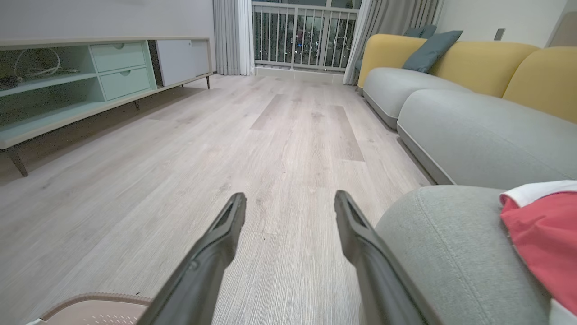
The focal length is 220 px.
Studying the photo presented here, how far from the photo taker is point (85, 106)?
1188mm

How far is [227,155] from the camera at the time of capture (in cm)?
120.3

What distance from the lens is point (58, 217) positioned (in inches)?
29.19

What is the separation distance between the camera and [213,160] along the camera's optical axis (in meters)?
1.147

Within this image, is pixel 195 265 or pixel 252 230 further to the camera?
pixel 252 230

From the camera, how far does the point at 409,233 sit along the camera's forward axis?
342 millimetres

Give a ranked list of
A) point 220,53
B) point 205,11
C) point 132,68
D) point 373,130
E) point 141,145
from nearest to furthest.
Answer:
point 141,145
point 132,68
point 373,130
point 205,11
point 220,53

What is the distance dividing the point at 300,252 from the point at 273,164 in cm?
54.9

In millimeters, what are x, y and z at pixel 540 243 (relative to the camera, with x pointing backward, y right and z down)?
(-211, 250, 79)

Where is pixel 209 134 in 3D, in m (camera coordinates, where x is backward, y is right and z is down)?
(-1.441, -0.501, -0.183)

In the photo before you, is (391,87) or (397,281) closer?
(397,281)

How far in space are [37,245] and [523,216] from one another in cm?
110.3

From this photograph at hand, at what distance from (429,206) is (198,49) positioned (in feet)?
7.875

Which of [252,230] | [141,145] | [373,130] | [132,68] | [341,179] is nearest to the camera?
[252,230]

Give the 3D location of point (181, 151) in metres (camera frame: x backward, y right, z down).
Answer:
(-1.208, -0.568, -0.062)

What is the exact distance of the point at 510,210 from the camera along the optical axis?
278 millimetres

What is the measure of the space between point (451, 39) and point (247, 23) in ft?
8.391

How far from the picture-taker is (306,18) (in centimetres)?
355.3

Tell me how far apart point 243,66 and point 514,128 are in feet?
11.141

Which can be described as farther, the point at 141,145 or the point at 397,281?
the point at 141,145

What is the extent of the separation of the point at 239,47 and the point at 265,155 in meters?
2.729

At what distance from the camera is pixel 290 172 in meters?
1.094

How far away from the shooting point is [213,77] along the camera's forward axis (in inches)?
131.75
